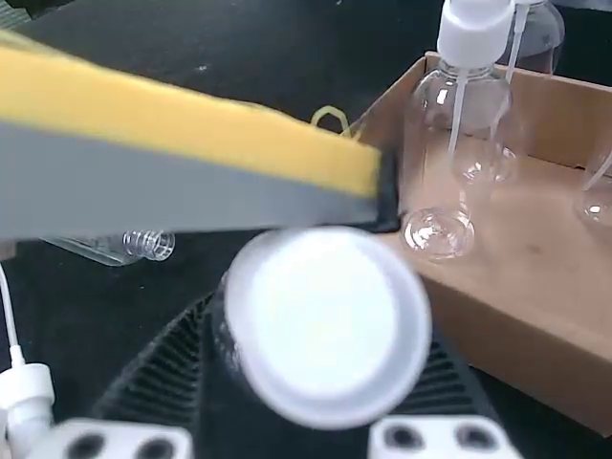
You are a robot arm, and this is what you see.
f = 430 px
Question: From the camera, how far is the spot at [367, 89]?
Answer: 320 millimetres

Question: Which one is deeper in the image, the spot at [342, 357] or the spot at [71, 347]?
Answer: The spot at [71, 347]

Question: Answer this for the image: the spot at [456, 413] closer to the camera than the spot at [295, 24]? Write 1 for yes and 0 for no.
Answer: 1

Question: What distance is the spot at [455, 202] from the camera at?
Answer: 203 millimetres

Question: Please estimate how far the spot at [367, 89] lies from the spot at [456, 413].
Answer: 273 millimetres

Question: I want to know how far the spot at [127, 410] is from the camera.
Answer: 82 millimetres

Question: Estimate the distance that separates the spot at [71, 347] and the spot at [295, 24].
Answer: 321 millimetres

